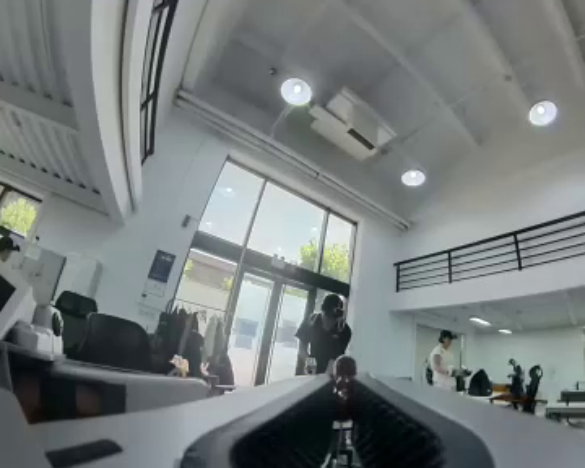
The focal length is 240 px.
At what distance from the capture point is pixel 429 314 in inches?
209.45

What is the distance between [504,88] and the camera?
3.256m

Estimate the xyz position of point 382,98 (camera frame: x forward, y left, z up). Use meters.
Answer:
(4.413, -1.701, 2.779)

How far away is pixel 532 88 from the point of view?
9.735 ft

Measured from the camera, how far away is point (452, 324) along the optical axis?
5430 mm

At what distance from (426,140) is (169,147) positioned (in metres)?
5.236

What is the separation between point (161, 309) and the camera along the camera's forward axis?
11.187 feet

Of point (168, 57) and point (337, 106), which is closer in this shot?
point (168, 57)

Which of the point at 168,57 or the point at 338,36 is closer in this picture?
the point at 168,57

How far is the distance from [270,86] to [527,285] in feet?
19.774

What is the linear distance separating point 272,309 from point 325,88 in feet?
14.479

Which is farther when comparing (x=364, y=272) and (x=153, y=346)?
(x=364, y=272)

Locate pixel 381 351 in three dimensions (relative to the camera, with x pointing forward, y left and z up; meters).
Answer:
(4.785, -1.901, -2.622)

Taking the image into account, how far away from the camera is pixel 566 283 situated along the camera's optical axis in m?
2.221

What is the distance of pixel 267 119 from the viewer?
510.2cm

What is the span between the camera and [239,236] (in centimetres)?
456.5

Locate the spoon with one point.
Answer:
[343, 371]

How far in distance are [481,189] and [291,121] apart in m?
4.366
